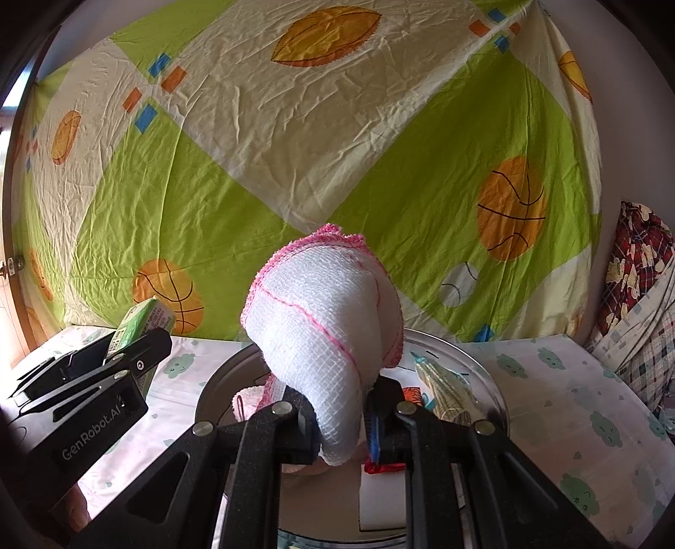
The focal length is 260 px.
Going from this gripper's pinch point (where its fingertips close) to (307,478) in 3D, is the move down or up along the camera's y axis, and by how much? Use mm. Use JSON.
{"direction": "down", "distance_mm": 120}

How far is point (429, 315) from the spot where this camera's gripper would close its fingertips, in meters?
0.28

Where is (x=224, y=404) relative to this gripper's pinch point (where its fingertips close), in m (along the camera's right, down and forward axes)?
(-0.114, 0.074, 0.089)

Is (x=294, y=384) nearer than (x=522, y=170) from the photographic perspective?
Yes

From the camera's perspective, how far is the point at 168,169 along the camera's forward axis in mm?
273

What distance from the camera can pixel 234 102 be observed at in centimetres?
24.8

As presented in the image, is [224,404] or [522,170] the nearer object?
[224,404]

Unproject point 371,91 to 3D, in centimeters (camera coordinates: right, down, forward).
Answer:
(4.0, -25.0, 25.4)

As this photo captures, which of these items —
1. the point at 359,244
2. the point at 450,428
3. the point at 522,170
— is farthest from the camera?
the point at 522,170

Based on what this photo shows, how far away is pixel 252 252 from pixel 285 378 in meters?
0.27

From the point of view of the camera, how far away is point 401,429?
74 millimetres

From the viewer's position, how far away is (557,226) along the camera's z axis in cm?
30.6

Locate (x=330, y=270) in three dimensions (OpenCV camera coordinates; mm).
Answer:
(-5, -9, 115)

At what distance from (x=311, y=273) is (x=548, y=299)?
45.1cm

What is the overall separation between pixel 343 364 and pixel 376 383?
0.02m

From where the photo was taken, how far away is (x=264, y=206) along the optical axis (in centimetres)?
30.4

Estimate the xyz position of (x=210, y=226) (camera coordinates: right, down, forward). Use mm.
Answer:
(-173, -86, 306)

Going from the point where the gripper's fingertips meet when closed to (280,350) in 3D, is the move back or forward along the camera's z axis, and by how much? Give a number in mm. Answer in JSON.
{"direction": "back", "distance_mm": 35}

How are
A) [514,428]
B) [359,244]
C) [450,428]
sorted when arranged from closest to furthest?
[450,428]
[359,244]
[514,428]

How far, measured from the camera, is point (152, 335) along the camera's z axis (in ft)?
0.40

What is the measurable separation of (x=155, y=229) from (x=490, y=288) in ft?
1.69

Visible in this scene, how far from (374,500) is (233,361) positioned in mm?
192

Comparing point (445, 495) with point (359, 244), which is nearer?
point (445, 495)

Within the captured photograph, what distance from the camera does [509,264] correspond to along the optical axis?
0.34 meters

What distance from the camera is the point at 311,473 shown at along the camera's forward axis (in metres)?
0.17

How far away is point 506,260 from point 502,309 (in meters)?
0.08

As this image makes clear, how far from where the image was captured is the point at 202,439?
0.06m
